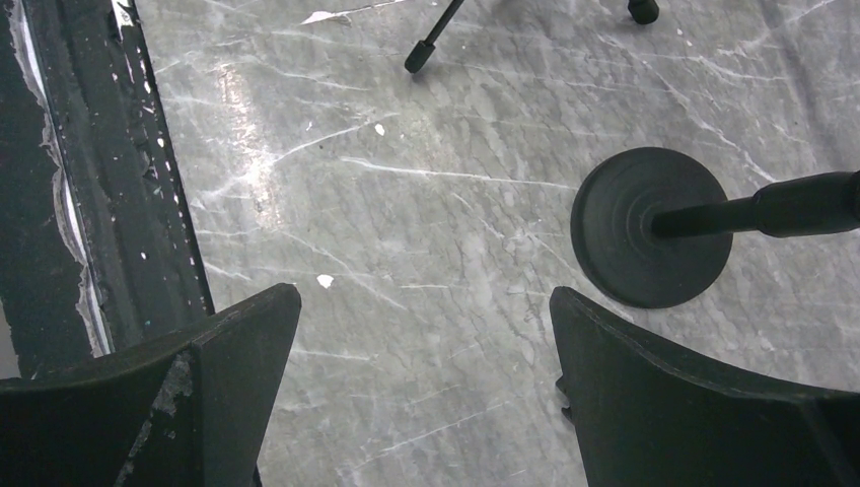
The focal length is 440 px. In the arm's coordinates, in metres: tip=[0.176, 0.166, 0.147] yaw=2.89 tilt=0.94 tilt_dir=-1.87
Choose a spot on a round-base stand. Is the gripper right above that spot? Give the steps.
Round-base stand: at (652, 271)
Where the gripper would land: (416, 285)
Error right in the picture ≈ 0.154 m
Error up in the picture ≈ 0.010 m
Picture right, in the arm's axes = (cos(yaw), sin(yaw)) = (cos(2.89), sin(2.89)) = (-0.969, 0.249)
Picture up, in the arm's axes = (-sin(yaw), cos(yaw)) = (-0.249, -0.969)
Move = error right · picture right + error up · picture up = 0.154 · (-0.969, 0.249) + 0.010 · (-0.249, -0.969) = (-0.152, 0.029) m
Goal = tip + move = (0.176, 0.166) + (-0.152, 0.029) = (0.024, 0.195) m
Distance to move = √((-0.152)² + 0.029²) = 0.155 m
Lined up (within 0.02 m)? 0.155 ≥ 0.02, so no
